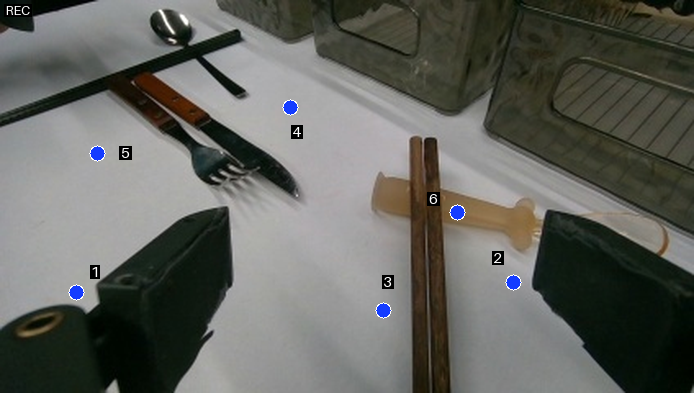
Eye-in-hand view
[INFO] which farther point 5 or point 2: Point 5.
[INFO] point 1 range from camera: 17.0 cm.
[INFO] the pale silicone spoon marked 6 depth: 17.5 cm.
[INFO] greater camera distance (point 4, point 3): Point 4.
